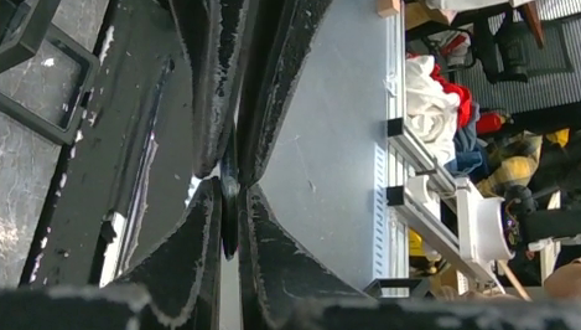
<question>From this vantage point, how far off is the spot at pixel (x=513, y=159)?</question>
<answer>~1.447 m</answer>
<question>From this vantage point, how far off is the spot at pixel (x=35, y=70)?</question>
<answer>~0.328 m</answer>
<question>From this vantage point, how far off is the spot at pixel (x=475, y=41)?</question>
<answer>~4.006 m</answer>
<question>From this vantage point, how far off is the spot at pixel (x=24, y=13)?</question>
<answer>~0.314 m</answer>
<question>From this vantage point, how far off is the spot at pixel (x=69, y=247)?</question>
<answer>~0.335 m</answer>
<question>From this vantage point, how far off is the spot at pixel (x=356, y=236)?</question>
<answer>~0.693 m</answer>
